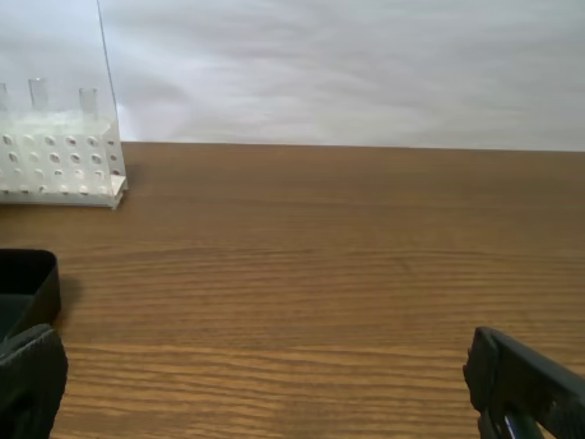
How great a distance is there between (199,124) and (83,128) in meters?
0.208

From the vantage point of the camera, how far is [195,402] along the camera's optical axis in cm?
26.5

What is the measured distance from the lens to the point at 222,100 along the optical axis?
1.913 feet

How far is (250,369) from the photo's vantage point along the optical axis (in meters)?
0.290

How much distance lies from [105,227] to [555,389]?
426 mm

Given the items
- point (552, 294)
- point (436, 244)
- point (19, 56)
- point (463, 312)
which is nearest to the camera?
point (463, 312)

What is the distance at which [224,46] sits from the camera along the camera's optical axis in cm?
54.4

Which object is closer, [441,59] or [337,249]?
[337,249]

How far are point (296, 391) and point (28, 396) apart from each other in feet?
0.729

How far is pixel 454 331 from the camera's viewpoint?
334 mm

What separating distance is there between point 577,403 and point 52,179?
0.480 m

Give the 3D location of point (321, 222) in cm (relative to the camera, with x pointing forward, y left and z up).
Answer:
(45.3, -3.1, -0.4)

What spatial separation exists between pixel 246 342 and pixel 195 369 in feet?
0.139

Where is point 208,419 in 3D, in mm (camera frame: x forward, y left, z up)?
(256, 53, -126)

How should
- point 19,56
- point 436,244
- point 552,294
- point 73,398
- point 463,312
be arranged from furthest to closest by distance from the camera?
point 19,56 → point 436,244 → point 552,294 → point 463,312 → point 73,398

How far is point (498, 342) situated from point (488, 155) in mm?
606

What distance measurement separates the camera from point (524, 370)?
0.251 ft

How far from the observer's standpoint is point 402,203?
19.55 inches

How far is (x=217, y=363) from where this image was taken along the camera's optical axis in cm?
29.2

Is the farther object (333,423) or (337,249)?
(337,249)

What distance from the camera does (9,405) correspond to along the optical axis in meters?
0.073

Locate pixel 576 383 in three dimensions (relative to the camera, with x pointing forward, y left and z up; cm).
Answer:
(7.1, -4.7, -2.7)

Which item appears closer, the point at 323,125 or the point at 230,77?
the point at 230,77
